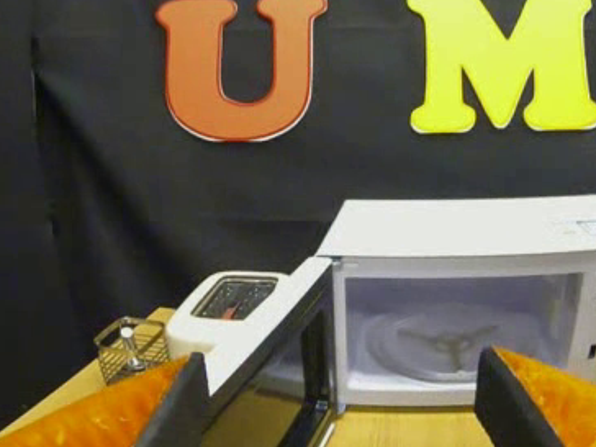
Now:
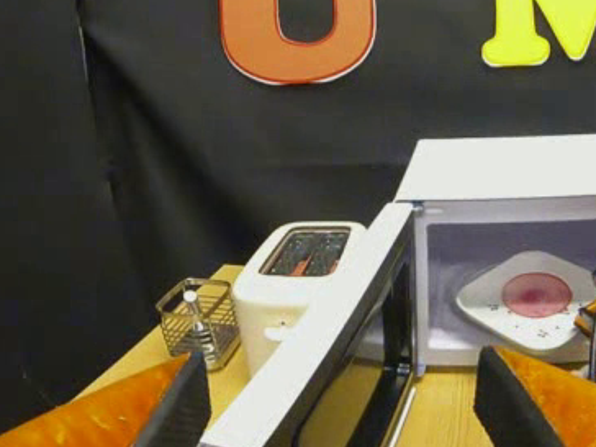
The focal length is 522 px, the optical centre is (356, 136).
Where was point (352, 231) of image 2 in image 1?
[278, 281]
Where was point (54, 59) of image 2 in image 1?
[7, 100]
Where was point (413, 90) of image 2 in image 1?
[342, 153]
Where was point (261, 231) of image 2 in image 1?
[194, 278]
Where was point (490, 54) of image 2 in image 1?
[418, 121]
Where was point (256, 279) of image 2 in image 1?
[188, 320]
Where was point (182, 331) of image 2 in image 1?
[119, 365]
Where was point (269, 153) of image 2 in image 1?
[204, 205]
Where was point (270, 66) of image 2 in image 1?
[210, 123]
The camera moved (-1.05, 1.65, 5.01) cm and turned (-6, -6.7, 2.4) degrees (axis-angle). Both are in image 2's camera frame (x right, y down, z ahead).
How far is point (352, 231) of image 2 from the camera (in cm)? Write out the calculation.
Match in image 1: (278, 281)
Lens distortion: too large to triangulate
Estimated depth ≈ 57.9 cm
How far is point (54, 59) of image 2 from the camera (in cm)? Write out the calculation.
Match in image 1: (7, 100)
Lens distortion: too large to triangulate
Estimated depth ≈ 75.5 cm
